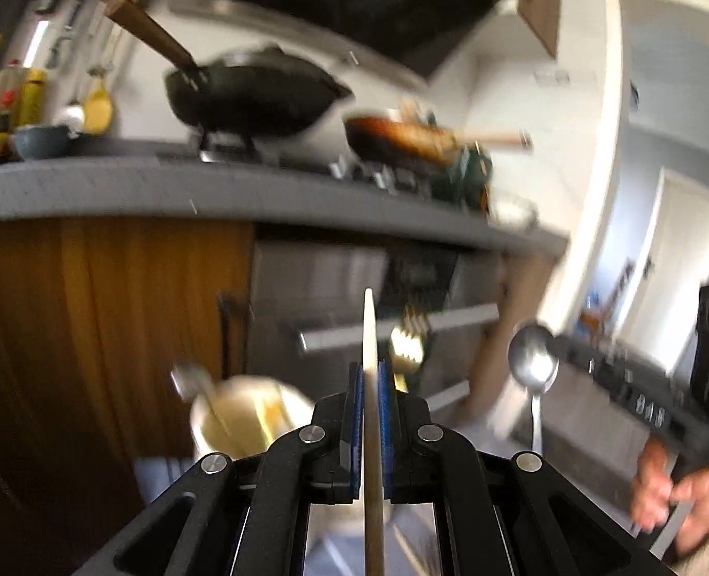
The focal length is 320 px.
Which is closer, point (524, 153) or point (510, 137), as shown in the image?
point (510, 137)

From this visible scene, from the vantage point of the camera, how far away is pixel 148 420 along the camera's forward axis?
1.056 feet

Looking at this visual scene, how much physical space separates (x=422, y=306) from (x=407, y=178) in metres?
0.36

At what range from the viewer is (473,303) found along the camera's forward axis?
67.6 centimetres

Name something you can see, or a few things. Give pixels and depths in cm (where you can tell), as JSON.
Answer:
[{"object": "wooden chopstick", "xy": [372, 345], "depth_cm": 13.9}, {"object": "small spoon", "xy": [186, 376], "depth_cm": 17.4}, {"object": "white ceramic holder", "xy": [238, 417], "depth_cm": 19.5}, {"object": "gold fork", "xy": [408, 342]}]

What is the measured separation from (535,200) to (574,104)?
1.395 feet

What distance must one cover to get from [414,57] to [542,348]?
3.352 feet

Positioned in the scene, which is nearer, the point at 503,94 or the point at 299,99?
the point at 299,99

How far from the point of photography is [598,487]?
2.705ft

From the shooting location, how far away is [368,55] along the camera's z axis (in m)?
0.78

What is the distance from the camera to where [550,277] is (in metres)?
0.97

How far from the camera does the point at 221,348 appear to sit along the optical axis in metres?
0.35

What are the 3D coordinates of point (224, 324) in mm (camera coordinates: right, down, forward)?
(-142, 39, 327)

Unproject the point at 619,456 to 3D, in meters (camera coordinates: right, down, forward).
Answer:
(1.302, 0.838, 0.987)

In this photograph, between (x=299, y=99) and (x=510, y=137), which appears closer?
(x=299, y=99)

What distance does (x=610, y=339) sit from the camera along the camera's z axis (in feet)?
8.57

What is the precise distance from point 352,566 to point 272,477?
0.833ft

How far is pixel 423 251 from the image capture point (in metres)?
0.51
